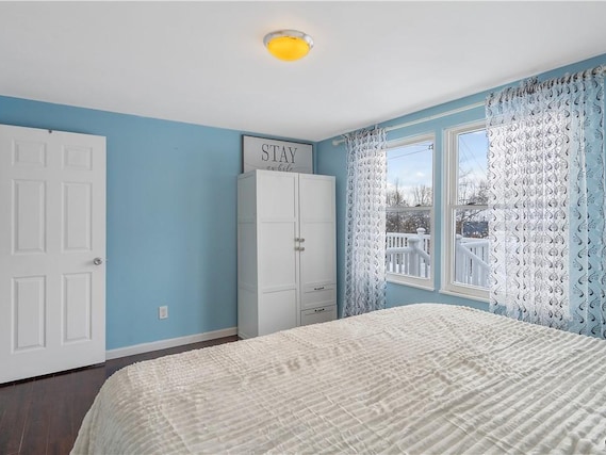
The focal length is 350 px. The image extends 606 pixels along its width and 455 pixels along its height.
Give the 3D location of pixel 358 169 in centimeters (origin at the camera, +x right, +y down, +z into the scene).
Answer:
(61, -63, 383)

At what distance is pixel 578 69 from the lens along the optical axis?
225cm

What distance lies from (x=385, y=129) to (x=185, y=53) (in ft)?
6.98

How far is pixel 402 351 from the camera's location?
1.65m

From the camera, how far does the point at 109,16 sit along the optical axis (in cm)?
176

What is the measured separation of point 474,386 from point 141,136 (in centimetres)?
345

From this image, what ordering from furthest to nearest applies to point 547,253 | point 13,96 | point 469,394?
point 13,96 > point 547,253 > point 469,394

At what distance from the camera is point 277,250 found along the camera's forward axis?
12.3ft

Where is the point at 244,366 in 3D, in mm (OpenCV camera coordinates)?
(-246, 583, 1468)

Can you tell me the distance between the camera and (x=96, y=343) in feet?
10.3

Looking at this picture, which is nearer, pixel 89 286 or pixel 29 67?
pixel 29 67

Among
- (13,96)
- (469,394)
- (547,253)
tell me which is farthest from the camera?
(13,96)

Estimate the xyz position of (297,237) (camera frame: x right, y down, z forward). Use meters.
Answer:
(-0.06, 0.11, 3.88)

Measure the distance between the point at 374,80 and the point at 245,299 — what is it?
254 cm

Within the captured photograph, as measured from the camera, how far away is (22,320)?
286 centimetres

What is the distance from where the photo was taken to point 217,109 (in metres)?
3.24

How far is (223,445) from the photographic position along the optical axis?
0.95 meters

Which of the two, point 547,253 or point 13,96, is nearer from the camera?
point 547,253

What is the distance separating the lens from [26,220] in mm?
2868

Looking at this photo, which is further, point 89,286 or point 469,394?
point 89,286

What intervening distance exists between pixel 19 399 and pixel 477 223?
3.82 m

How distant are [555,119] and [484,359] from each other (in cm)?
168

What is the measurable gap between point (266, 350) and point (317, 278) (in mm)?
2417
